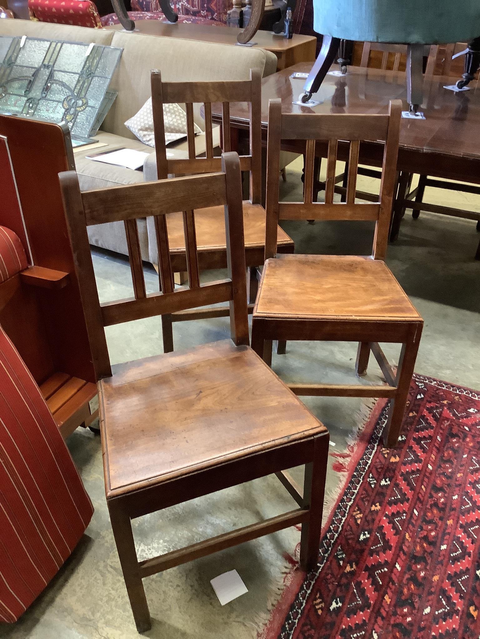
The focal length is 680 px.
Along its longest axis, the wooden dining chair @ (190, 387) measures 2.8 feet.
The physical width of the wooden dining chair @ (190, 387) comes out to 1.3 feet.
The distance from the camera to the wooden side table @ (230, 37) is 12.5 feet.
